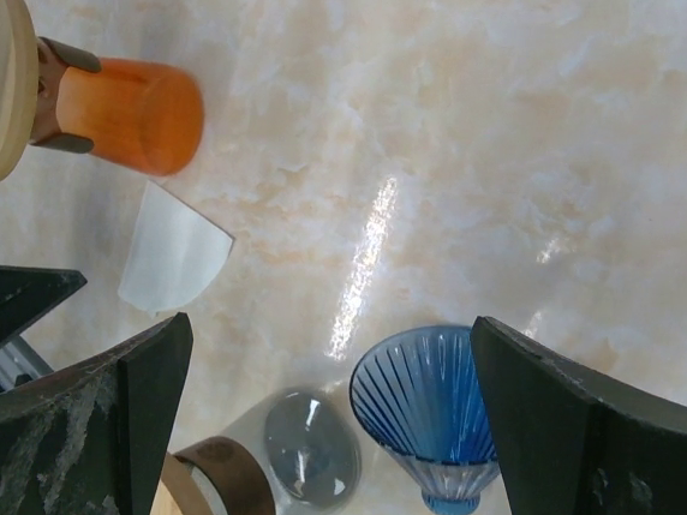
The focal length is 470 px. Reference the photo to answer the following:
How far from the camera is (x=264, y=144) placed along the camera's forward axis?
34.0 cm

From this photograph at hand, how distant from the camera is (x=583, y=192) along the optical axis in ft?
0.752

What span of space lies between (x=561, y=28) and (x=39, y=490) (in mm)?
269

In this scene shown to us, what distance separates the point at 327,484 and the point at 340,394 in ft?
0.194

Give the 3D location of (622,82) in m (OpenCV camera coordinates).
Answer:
(0.131, -0.082, 0.219)

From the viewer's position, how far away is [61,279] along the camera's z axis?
1.129 feet

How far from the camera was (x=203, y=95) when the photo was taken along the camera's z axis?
1.225 ft

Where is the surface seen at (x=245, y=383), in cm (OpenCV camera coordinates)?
(-7.5, 9.6, 35.9)

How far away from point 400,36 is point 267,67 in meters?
0.105

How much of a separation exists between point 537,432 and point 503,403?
0.020m

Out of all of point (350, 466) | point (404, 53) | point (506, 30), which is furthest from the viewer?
point (350, 466)

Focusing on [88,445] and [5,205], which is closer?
[88,445]

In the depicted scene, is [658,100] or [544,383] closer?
[544,383]

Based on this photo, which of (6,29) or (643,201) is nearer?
(643,201)

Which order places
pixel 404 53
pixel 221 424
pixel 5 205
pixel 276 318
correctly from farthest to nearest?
pixel 5 205 > pixel 221 424 > pixel 276 318 > pixel 404 53

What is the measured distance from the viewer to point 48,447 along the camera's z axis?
7.5 cm

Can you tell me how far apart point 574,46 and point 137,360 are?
238mm

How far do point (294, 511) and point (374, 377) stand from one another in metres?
0.104

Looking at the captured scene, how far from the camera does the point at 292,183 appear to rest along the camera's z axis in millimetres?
327

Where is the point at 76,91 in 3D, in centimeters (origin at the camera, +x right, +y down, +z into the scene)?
(-17.2, -10.7, 30.2)

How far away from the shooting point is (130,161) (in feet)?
1.196

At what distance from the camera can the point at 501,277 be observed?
252 mm

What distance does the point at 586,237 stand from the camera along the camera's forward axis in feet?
0.751
